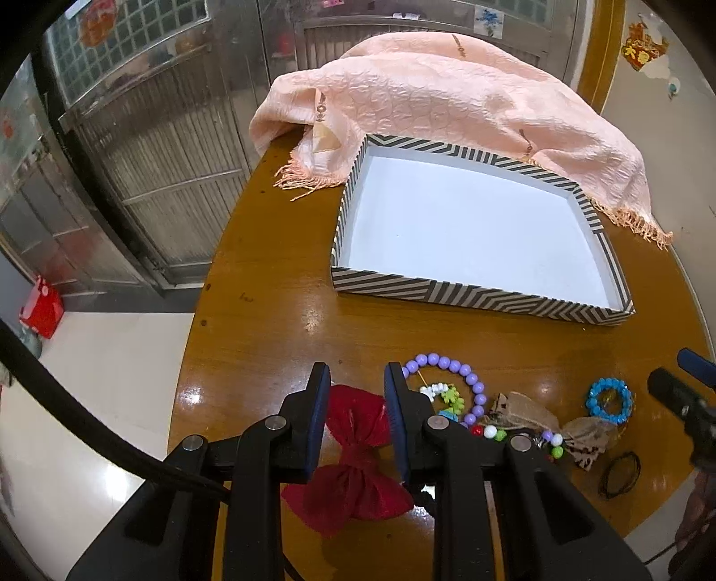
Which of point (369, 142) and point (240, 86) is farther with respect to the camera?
point (240, 86)

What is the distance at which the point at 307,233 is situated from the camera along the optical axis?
28.4cm

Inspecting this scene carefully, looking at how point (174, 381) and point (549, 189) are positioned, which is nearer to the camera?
point (549, 189)

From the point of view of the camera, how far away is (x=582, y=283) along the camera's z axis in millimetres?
244

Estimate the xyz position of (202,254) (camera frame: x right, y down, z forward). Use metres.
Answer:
(-0.705, -0.205, 1.082)

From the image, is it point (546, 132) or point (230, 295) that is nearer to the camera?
point (230, 295)

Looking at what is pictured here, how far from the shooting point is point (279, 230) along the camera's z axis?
0.942 ft

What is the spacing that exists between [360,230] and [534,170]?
279 mm

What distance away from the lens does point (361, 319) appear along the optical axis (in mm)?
231

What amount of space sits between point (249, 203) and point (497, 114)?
40.9 cm

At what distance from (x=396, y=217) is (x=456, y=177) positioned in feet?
0.404

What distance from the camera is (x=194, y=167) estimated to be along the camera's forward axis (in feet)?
2.310

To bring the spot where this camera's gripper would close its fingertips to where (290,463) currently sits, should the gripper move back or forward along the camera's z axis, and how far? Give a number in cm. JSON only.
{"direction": "back", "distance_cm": 6.5}

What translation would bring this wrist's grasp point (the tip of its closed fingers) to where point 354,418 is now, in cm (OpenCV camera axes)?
(-0.3, 4.6, 4.4)

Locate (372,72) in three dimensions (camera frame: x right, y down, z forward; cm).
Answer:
(1.9, -31.8, 28.5)

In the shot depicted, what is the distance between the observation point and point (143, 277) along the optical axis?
1.071 m

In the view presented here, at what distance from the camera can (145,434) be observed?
0.856 meters

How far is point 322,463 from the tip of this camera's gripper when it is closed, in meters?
0.097

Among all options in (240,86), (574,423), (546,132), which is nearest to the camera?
(574,423)

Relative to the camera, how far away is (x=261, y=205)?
0.312 meters

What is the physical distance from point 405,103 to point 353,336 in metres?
0.328

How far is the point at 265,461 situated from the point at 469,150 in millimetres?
388

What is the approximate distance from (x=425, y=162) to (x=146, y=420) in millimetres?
1408

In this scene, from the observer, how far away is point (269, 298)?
0.243m

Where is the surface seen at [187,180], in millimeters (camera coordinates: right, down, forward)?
(-585, -409, 743)

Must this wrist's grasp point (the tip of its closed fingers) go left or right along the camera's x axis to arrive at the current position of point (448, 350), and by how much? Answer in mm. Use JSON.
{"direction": "right", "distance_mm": 74}

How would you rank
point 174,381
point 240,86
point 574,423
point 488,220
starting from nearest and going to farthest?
point 574,423
point 488,220
point 240,86
point 174,381
